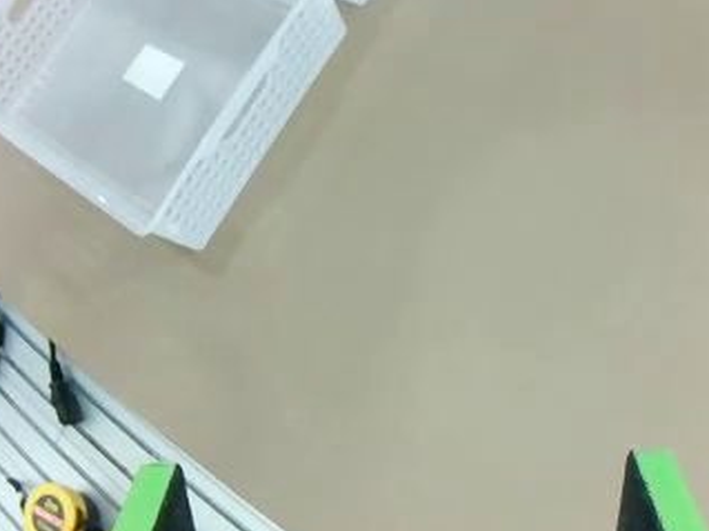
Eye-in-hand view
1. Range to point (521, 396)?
around 45.7 cm
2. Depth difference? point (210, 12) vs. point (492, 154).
around 11.8 cm
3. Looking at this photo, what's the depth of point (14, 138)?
around 55.7 cm
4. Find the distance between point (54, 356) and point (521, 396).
around 47.7 cm
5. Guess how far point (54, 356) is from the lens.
around 73.9 cm
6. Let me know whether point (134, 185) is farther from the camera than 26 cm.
yes
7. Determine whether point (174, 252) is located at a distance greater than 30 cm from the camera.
yes
